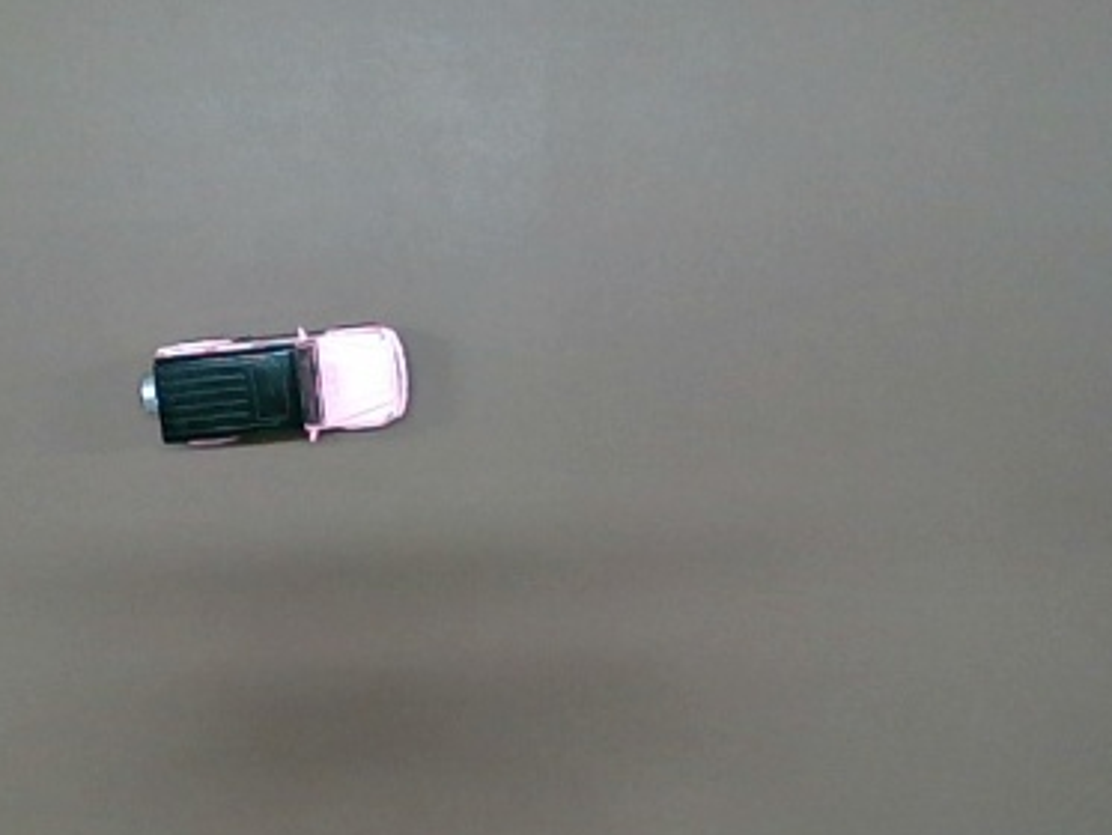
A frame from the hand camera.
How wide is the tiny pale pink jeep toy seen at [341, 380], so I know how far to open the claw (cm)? My estimate is 4.8 cm.
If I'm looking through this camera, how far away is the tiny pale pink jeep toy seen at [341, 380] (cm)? 57.9 cm from the camera.
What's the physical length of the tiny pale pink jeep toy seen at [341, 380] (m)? It's about 0.132 m long.
